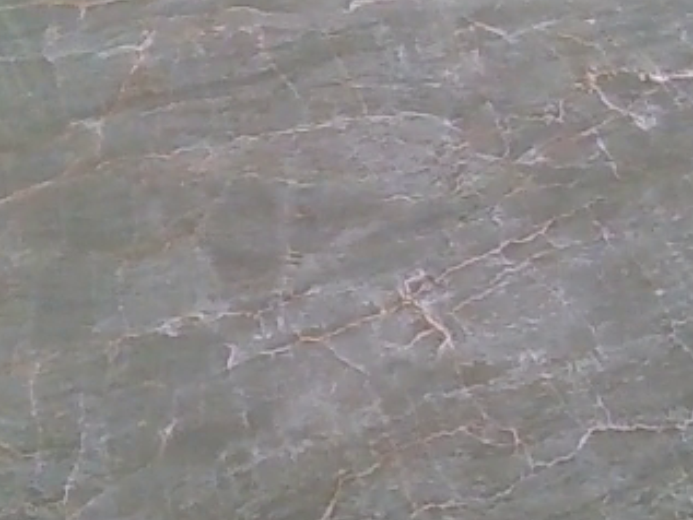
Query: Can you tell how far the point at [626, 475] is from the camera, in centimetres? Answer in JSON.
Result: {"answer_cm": 16.6}
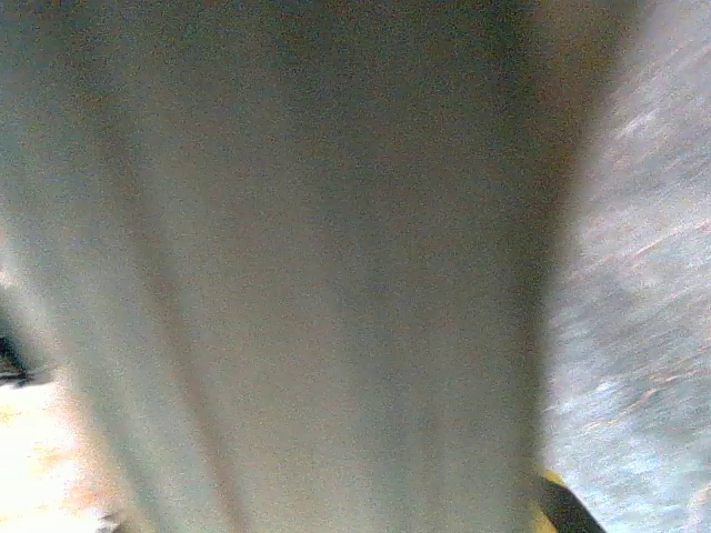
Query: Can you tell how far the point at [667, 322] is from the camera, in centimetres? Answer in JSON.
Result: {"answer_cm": 30.5}
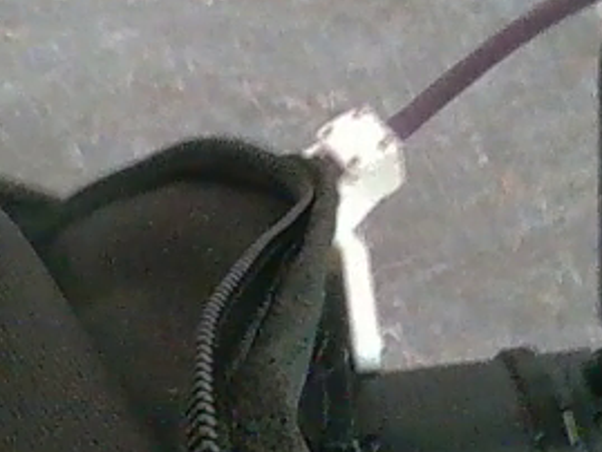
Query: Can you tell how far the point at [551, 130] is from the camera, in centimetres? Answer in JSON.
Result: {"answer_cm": 68.9}
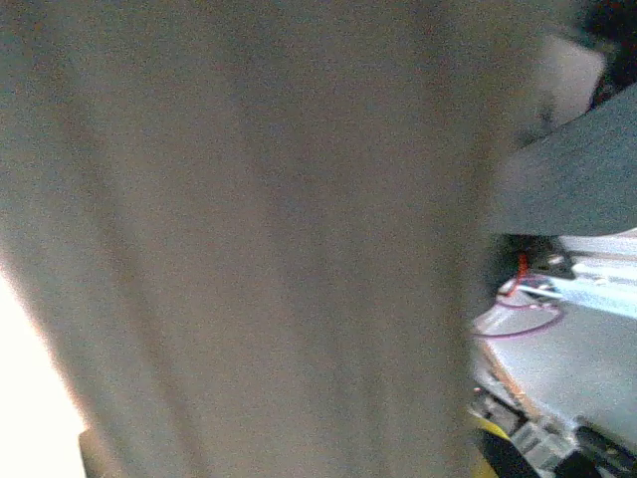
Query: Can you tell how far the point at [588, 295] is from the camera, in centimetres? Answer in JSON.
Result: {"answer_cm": 46.5}
